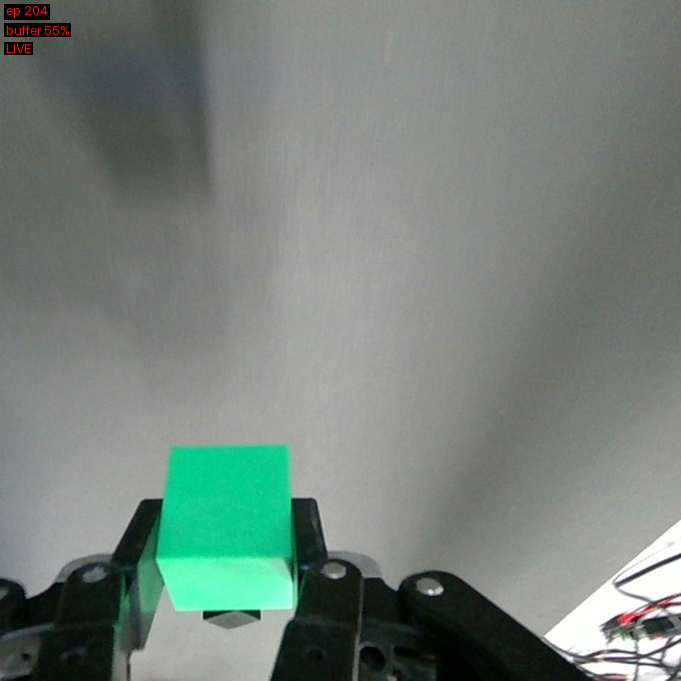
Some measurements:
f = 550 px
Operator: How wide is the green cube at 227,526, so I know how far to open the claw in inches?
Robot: 1.3
